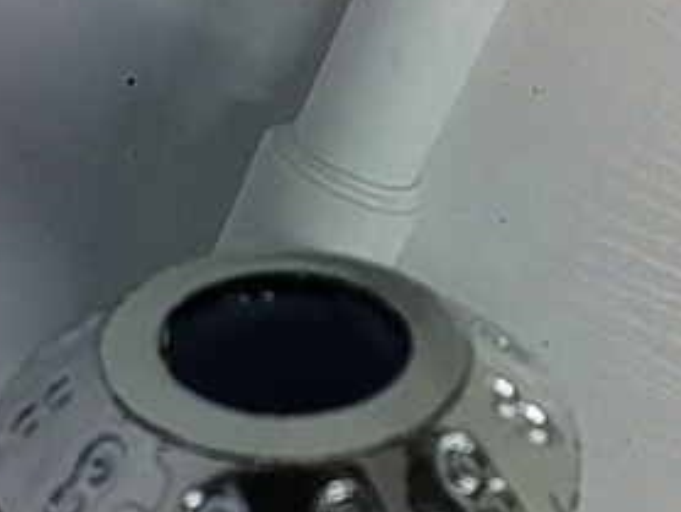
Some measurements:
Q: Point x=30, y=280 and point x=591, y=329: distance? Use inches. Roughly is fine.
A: Around 6 inches, point to point.
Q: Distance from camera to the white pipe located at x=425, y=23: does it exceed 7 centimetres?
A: Yes.
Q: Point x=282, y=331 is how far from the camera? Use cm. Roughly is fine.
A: Depth: 8 centimetres.
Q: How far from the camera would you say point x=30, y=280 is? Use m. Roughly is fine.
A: It's roughly 0.21 metres from the lens.
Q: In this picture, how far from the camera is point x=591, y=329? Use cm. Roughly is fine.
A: I'd estimate 18 centimetres.
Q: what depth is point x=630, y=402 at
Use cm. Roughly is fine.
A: 18 centimetres from the camera.
